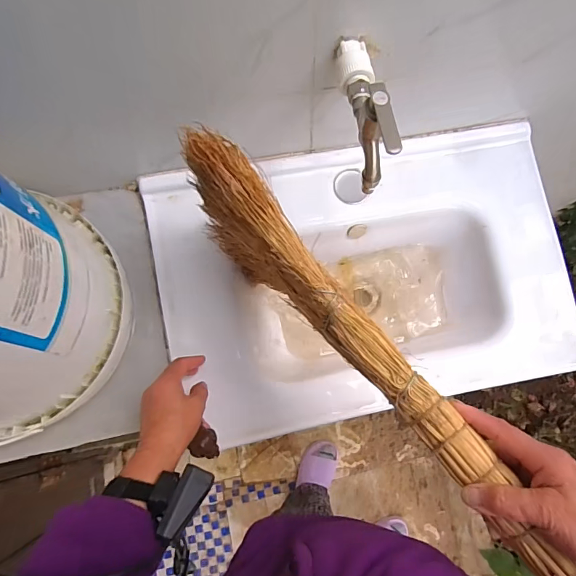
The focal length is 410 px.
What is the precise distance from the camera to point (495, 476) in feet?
0.947

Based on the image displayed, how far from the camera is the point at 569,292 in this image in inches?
23.33

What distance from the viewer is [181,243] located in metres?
0.639

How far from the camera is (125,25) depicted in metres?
0.623

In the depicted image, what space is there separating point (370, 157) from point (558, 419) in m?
1.234

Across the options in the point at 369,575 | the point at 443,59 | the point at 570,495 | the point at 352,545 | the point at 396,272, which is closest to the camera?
the point at 570,495

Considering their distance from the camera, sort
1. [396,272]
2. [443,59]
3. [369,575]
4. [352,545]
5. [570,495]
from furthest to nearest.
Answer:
[443,59] > [396,272] > [352,545] > [369,575] > [570,495]

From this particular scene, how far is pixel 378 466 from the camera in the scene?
1.254 metres

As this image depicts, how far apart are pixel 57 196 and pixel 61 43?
17.9 centimetres

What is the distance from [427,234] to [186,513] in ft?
1.818

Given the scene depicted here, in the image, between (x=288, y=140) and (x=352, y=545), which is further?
(x=288, y=140)

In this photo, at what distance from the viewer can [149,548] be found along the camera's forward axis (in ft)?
1.182

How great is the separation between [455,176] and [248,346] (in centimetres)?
42.0

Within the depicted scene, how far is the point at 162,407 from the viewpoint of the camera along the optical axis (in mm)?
462

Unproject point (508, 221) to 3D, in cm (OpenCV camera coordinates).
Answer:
(35.0, -10.3, 63.3)

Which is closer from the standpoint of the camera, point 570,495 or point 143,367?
point 570,495

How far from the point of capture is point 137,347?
612 millimetres

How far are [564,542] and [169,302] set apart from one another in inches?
20.86

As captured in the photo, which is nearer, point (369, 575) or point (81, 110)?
point (369, 575)

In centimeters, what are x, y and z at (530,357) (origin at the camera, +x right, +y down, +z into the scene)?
(38.0, 10.9, 59.7)

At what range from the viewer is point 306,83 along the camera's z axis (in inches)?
20.73

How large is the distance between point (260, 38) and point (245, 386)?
1.365 ft

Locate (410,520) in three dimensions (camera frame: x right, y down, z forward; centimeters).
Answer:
(39.2, 74.3, 120.3)
